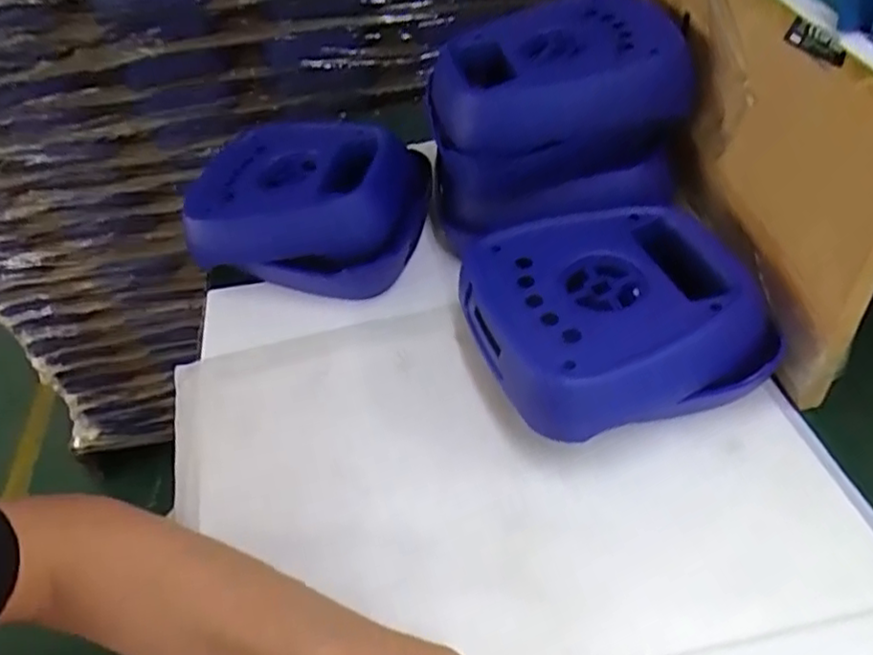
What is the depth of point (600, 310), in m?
0.413
